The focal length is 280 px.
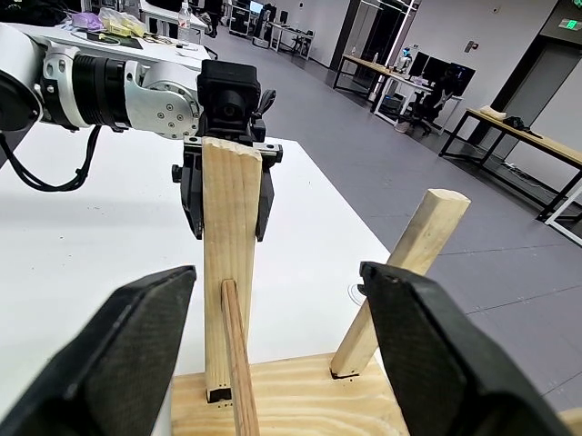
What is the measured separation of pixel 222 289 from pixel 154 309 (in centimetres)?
12.7

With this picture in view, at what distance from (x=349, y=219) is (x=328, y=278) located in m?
0.18

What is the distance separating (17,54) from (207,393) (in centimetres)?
33.9

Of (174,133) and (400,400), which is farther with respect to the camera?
(174,133)

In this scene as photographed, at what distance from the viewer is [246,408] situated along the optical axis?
139 mm

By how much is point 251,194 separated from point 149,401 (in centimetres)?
13.0

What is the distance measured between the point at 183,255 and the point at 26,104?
22.5cm

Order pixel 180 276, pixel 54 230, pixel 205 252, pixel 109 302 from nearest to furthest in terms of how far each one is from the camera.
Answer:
pixel 109 302, pixel 180 276, pixel 205 252, pixel 54 230

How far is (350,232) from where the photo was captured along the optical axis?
52.4 cm

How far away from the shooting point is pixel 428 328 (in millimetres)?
62

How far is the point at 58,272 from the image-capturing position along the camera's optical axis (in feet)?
1.10

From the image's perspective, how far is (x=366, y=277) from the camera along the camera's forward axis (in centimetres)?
9.9

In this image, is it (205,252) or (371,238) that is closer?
(205,252)

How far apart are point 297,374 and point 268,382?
3.4 cm

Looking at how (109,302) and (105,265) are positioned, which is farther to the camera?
(105,265)

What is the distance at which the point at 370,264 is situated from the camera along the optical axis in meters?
0.10

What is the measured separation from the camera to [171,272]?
3.46 inches

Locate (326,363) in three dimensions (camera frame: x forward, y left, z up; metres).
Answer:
(0.308, -0.045, -0.135)

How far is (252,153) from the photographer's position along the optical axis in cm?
17.6

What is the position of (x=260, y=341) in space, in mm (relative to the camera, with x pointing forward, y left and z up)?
(319, 29, -115)

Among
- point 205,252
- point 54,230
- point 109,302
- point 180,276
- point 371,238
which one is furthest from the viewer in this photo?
point 371,238

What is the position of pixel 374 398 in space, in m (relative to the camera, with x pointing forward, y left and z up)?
(0.288, -0.092, -0.162)

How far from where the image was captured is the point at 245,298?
207 millimetres
